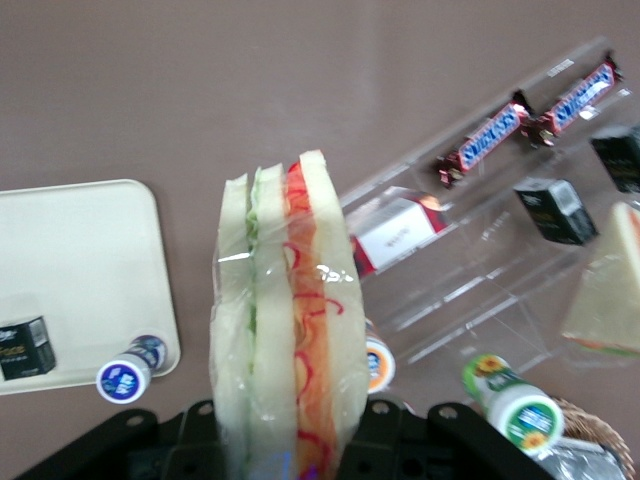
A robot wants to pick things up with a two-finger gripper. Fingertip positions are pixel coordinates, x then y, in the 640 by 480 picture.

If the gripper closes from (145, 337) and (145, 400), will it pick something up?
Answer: Yes

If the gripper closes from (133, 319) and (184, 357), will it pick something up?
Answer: No

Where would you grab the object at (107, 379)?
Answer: [[108, 350], [156, 388]]

